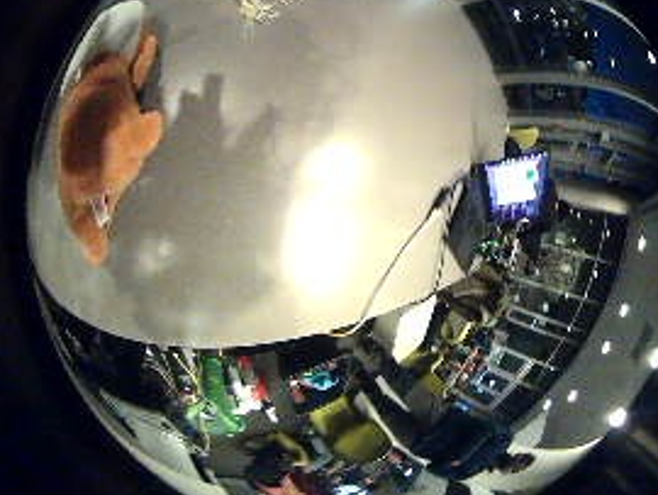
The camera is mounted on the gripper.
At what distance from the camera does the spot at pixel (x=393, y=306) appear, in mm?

366 millimetres

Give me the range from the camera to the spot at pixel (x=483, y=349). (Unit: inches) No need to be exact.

138 inches

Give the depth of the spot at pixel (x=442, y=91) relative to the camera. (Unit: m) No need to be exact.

0.24 metres

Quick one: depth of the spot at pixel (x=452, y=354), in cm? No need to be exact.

265 centimetres

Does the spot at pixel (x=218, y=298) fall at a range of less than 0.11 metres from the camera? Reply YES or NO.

NO

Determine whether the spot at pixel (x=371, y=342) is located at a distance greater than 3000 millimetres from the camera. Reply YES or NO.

NO

